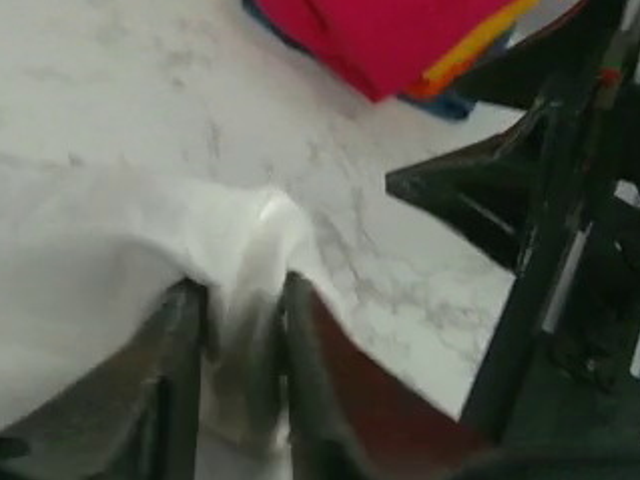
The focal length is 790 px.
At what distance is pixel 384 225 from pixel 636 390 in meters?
0.258

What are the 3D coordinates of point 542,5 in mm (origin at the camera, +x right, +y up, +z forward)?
(251, 267, 902)

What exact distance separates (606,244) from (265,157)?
1.009ft

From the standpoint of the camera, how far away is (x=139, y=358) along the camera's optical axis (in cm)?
10.0

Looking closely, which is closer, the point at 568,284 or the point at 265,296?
the point at 265,296

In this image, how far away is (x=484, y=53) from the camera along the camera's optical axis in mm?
795

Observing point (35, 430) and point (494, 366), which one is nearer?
point (35, 430)

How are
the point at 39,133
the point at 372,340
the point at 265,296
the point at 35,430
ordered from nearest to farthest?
the point at 35,430 → the point at 372,340 → the point at 265,296 → the point at 39,133

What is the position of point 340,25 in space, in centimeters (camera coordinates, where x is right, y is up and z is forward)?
(1.8, 19.5, 70.9)

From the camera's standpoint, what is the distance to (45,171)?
2.125 feet

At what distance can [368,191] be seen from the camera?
0.729 metres

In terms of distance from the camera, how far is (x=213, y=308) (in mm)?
140

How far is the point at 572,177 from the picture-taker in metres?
0.327

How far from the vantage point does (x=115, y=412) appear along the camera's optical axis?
0.278ft

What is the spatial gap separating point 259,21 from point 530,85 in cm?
42.0

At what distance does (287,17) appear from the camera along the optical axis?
729 mm

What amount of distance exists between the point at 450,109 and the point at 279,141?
0.178 m

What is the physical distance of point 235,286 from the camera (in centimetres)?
14.3

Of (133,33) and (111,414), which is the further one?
(133,33)

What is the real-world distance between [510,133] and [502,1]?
0.471m

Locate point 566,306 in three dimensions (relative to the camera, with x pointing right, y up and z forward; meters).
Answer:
(0.220, -0.059, 0.734)

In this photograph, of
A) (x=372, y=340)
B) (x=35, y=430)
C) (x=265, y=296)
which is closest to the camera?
(x=35, y=430)

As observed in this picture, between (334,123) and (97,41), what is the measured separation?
0.782 ft
